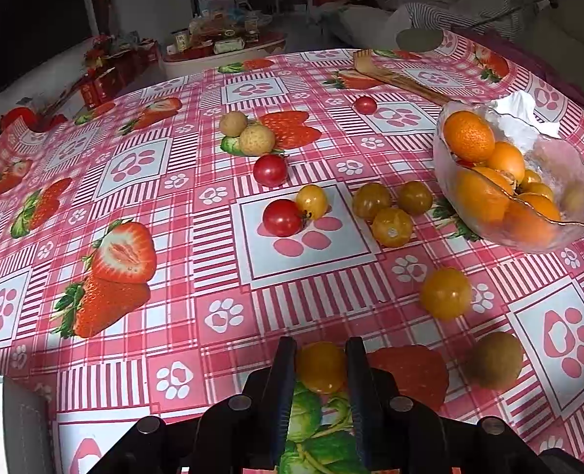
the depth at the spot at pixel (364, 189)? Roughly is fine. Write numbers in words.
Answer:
seven inches
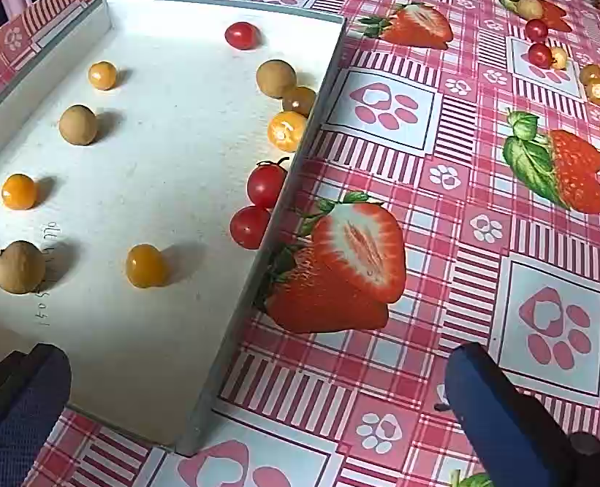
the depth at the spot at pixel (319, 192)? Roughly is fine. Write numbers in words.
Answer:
ten inches
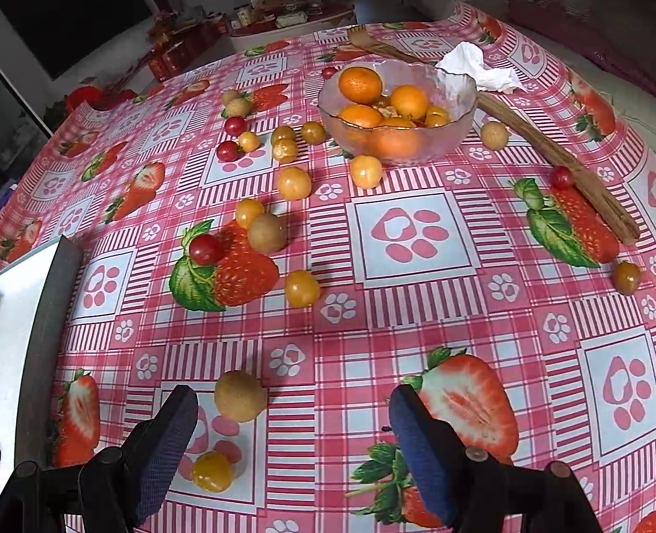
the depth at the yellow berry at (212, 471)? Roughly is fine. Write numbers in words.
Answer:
five inches
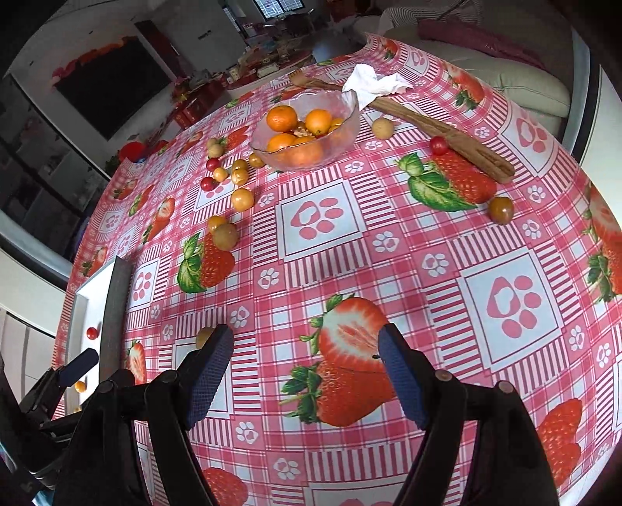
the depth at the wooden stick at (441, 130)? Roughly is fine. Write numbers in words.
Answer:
seven inches
